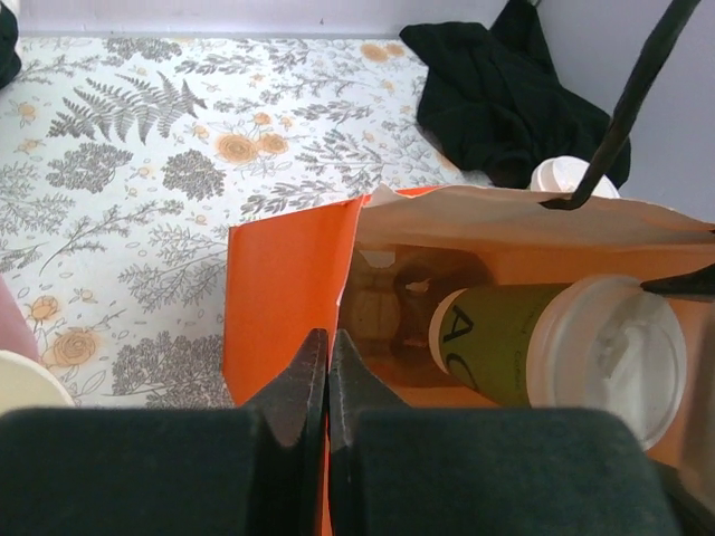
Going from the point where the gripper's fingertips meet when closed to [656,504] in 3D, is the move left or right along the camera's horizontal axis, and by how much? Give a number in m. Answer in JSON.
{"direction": "right", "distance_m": 0.028}

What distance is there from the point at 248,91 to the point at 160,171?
0.162 m

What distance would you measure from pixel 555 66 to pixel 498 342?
28.26 inches

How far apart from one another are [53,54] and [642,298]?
0.562m

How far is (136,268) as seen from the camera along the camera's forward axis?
0.384 meters

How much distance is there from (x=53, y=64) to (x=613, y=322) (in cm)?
54.3

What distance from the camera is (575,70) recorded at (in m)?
0.779

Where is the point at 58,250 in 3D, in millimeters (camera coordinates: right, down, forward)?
(-238, -14, 370)

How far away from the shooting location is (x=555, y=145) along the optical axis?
1.933 feet

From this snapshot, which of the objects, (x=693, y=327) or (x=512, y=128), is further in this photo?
(x=512, y=128)

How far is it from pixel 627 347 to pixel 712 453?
148 mm

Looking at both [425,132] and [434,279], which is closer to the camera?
[434,279]

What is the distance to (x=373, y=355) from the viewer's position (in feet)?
1.133

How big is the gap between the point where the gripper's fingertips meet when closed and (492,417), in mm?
116

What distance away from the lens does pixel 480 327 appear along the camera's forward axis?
0.870 feet

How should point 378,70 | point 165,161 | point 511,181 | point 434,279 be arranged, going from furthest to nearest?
point 378,70
point 511,181
point 165,161
point 434,279

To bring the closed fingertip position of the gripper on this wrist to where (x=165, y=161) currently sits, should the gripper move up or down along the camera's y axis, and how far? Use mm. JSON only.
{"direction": "up", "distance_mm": 122}

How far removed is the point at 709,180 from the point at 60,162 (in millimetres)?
775

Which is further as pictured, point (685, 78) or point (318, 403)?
point (685, 78)

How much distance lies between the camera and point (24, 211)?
37.7 centimetres

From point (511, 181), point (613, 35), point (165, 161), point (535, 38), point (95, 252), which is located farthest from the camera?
point (535, 38)

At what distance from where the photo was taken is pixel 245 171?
0.479 meters

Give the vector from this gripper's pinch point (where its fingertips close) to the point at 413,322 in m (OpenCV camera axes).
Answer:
(0.050, 0.020, 0.210)

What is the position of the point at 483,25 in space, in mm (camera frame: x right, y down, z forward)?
(212, -410, 820)

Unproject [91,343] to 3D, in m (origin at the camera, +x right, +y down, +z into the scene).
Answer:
(-0.195, 0.055, 0.341)

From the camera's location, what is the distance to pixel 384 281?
0.355m

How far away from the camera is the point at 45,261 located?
1.186 ft
